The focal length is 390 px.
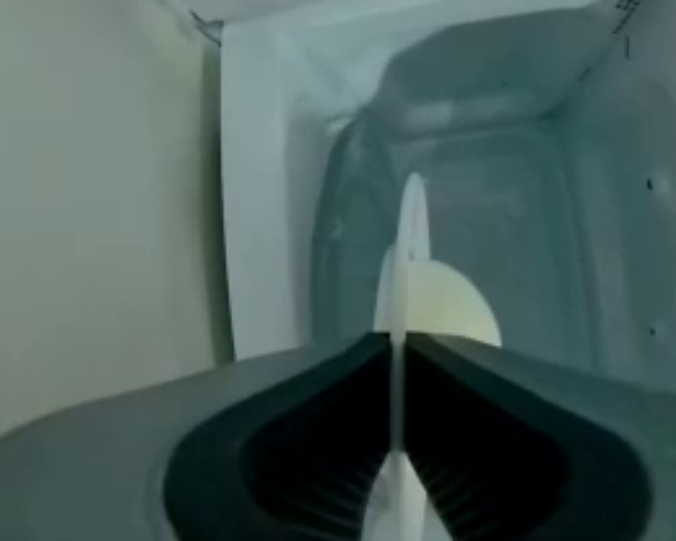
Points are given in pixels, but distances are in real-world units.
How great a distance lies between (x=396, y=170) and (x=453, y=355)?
0.318 m

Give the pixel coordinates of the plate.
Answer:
[409, 263]

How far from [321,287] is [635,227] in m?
0.229

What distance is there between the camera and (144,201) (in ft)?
0.495

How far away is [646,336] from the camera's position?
247 mm

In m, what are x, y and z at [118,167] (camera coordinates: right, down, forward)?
(-0.083, -0.034, 0.138)

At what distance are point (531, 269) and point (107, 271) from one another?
0.357 metres

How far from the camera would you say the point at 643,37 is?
0.130 m

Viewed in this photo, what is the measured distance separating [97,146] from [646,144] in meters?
0.279

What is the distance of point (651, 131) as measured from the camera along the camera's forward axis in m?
0.166

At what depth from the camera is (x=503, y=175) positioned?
1.205ft

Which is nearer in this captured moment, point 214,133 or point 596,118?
point 214,133

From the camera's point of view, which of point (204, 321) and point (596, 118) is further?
point (596, 118)

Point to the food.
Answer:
(461, 310)

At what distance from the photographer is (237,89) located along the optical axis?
153 mm

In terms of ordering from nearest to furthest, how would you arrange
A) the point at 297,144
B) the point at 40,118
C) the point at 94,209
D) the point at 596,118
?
the point at 40,118
the point at 94,209
the point at 297,144
the point at 596,118

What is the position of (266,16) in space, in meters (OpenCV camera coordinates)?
(-0.034, -0.104, 0.142)

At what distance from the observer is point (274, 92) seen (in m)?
0.149

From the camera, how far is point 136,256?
0.487 feet
